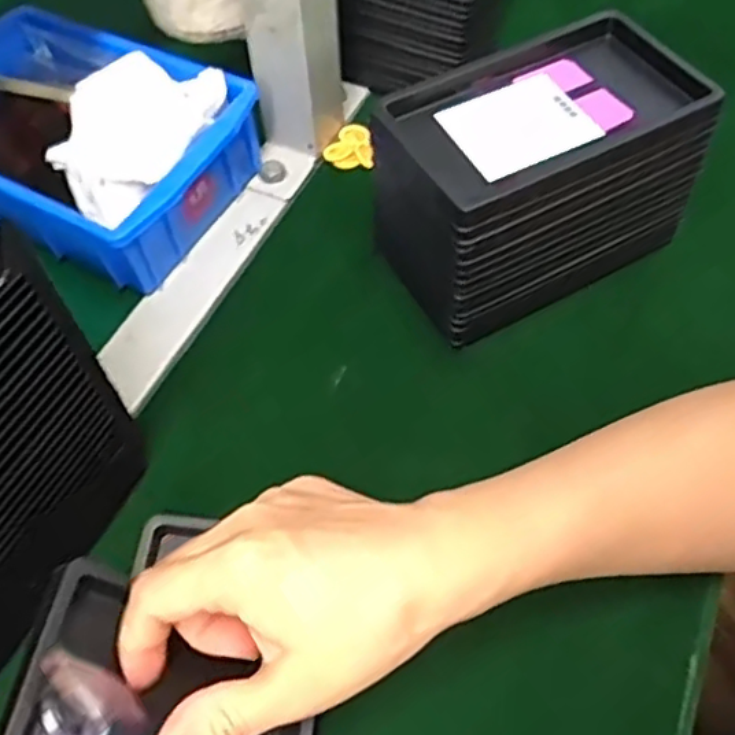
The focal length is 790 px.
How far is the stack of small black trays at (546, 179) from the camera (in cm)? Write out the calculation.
Edges: (380, 251), (713, 82)
Real size ≈ 20.9 cm
Size in the image = √((713 − 380)² + (251 − 82)²) = 373 px
Depth = focal length × real size / size in the image = 790 × 20.9 / 373 = 44.3 cm
